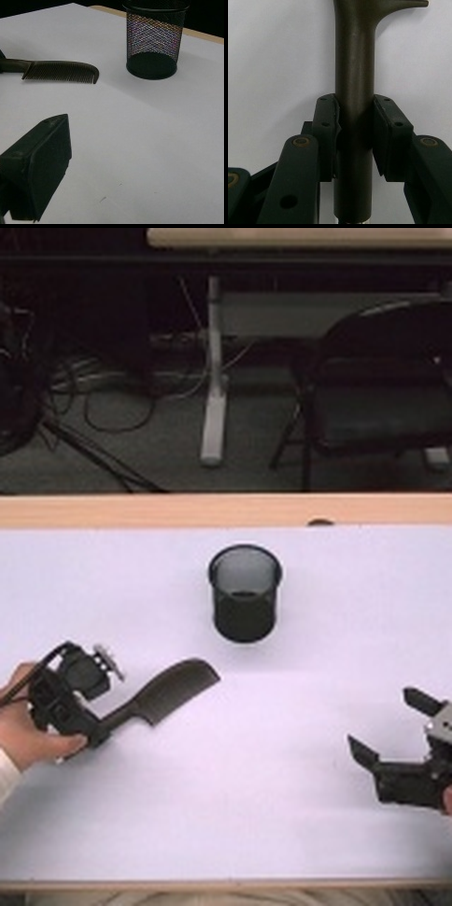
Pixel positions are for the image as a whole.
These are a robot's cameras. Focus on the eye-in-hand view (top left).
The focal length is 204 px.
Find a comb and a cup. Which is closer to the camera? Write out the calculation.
Comb: pixel (60, 71), depth ≈ 30.8 cm
Cup: pixel (153, 39), depth ≈ 26.6 cm
Depths: 26.6 < 30.8
Closer: cup
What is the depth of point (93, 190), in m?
0.173
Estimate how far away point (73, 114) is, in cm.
24.5
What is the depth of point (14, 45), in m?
0.384
